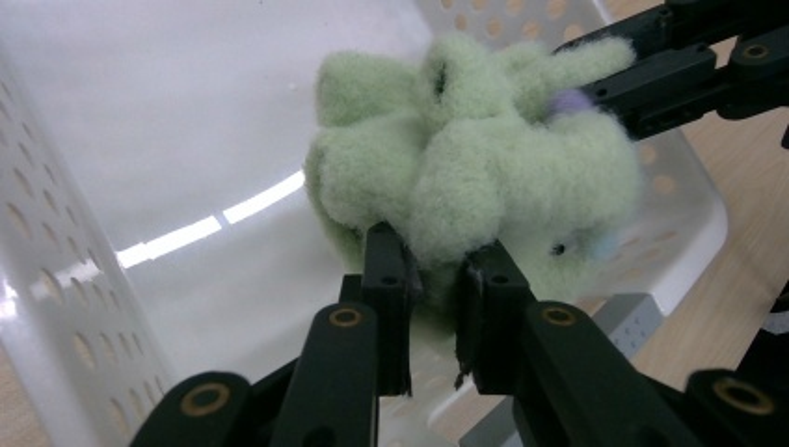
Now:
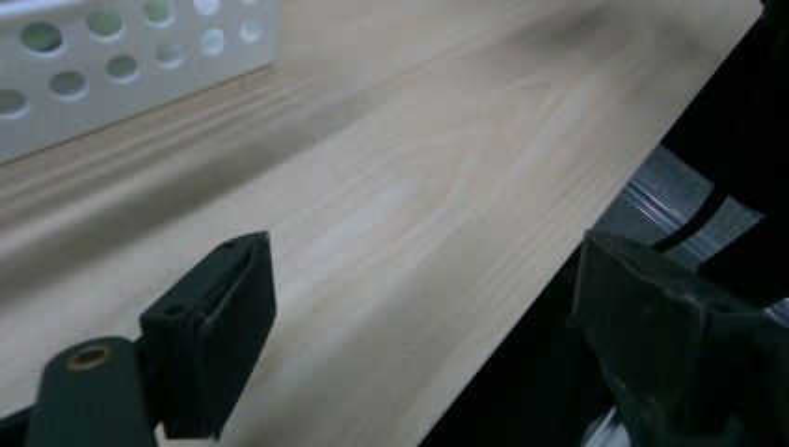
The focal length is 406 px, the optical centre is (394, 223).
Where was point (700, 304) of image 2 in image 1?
on the gripper
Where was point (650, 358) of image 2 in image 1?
on the gripper
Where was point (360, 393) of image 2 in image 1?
out of view
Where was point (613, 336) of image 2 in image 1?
on the gripper
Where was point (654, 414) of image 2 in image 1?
on the gripper
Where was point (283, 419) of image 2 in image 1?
out of view
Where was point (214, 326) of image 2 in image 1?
on the gripper
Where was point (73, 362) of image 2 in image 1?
on the gripper
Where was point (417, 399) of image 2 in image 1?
out of view
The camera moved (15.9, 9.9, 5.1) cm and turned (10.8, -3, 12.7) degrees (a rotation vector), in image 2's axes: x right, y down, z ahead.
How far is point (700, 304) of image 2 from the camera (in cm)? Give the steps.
In image 1: it moves with the camera, so can't triangulate
Estimated depth ≈ 6.0 cm
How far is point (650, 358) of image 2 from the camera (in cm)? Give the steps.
In image 1: it moves with the camera, so can't triangulate
Estimated depth ≈ 6.9 cm
